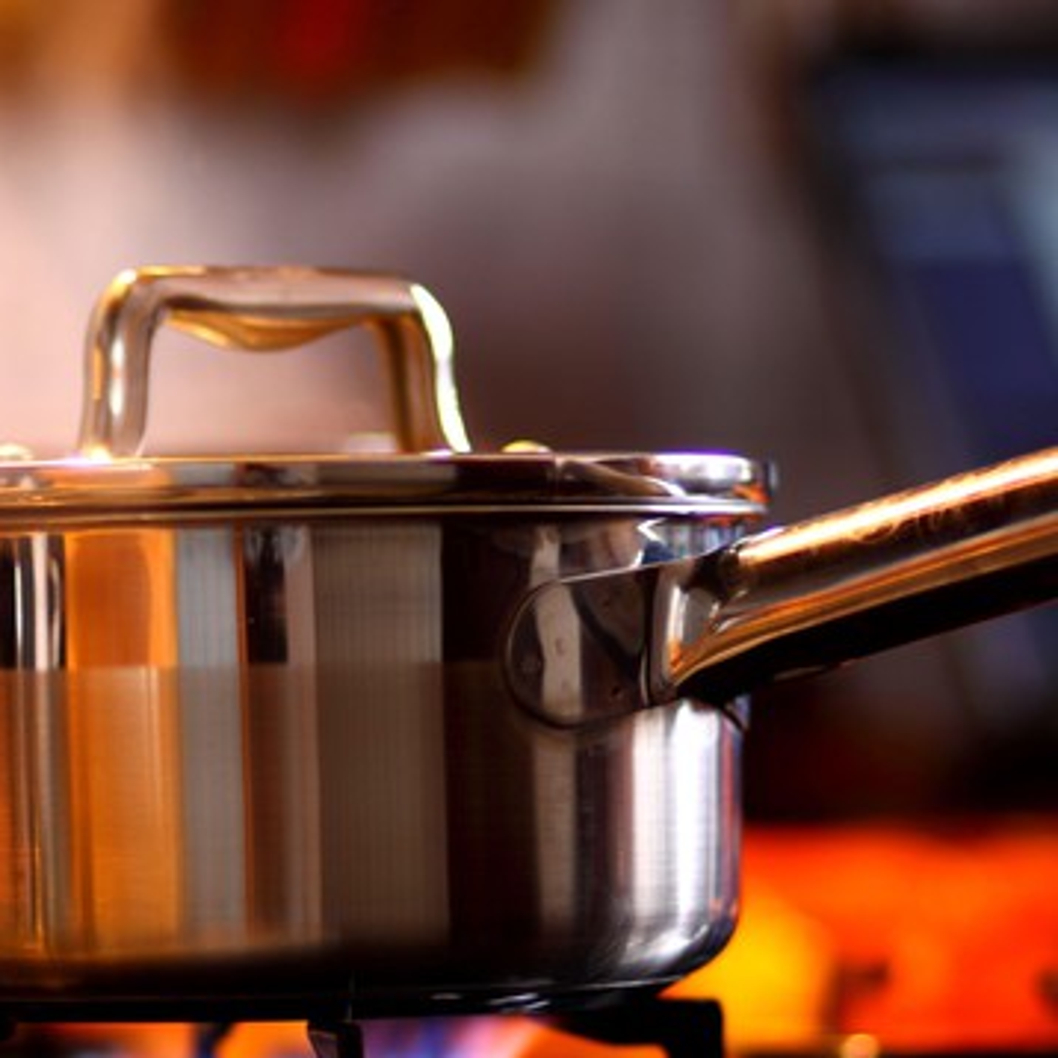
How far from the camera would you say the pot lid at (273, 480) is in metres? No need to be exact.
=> 0.90 meters.
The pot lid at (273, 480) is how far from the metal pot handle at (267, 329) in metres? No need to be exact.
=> 0.09 meters.
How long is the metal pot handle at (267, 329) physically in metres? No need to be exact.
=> 0.07 meters.
